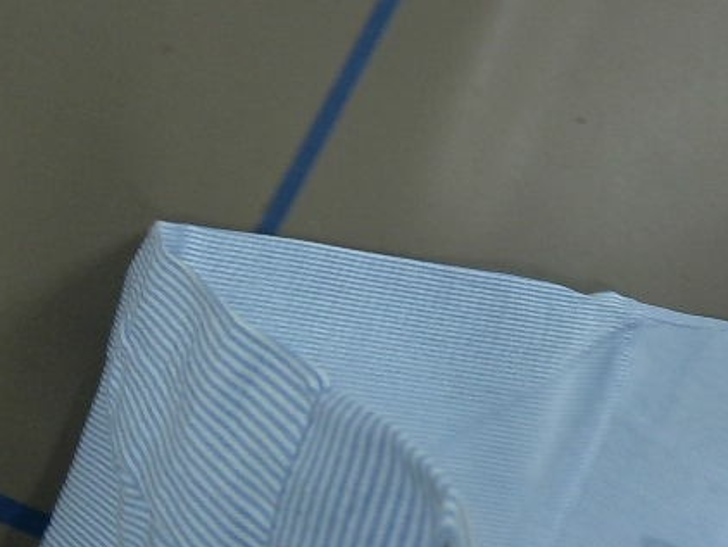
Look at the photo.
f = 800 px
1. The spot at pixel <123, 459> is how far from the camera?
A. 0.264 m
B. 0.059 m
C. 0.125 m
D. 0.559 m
A.
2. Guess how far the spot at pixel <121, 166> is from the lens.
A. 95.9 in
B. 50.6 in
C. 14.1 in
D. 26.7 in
C.
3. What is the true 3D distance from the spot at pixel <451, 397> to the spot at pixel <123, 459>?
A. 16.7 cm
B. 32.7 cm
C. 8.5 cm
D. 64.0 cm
A.
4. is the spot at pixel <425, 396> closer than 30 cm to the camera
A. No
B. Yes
A.
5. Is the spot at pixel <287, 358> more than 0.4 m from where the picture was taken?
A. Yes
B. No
B.
